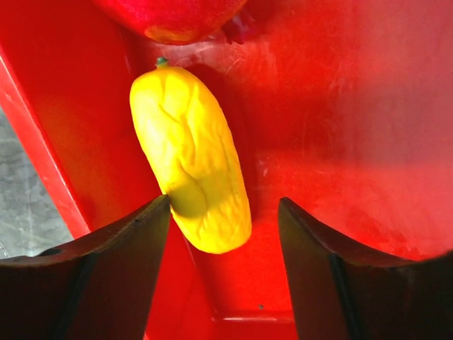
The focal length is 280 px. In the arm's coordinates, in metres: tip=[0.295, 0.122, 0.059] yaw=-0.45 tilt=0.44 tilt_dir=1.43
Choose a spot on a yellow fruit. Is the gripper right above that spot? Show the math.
Yellow fruit: at (182, 132)
Going straight down, the gripper lands at: (223, 198)
Error right in the picture ≈ -0.018 m
Error up in the picture ≈ 0.039 m
Picture right, in the arm's axes = (cos(yaw), sin(yaw)) = (cos(-0.45), sin(-0.45)) = (0.900, -0.435)
Picture up, in the arm's axes = (-sin(yaw), cos(yaw)) = (0.435, 0.900)
Move = error right × picture right + error up × picture up = -0.018 × (0.900, -0.435) + 0.039 × (0.435, 0.900) = (0.001, 0.043) m
Goal = tip + move = (0.295, 0.122) + (0.001, 0.043) = (0.296, 0.165) m
Distance to move = √(0.001² + 0.043²) = 0.043 m
Lined up (within 0.02 m)? 0.043 ≥ 0.02, so no
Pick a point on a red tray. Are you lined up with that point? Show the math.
Red tray: at (335, 99)
Going straight down, the gripper lands at: (223, 198)
Error right in the picture ≈ 0.059 m
Error up in the picture ≈ 0.047 m
Picture right, in the arm's axes = (cos(yaw), sin(yaw)) = (cos(-0.45), sin(-0.45)) = (0.900, -0.435)
Picture up, in the arm's axes = (-sin(yaw), cos(yaw)) = (0.435, 0.900)
Move = error right × picture right + error up × picture up = 0.059 × (0.900, -0.435) + 0.047 × (0.435, 0.900) = (0.074, 0.017) m
Goal = tip + move = (0.295, 0.122) + (0.074, 0.017) = (0.369, 0.139) m
Distance to move = √(0.074² + 0.017²) = 0.076 m
Lined up (within 0.02 m)? 0.076 ≥ 0.02, so no
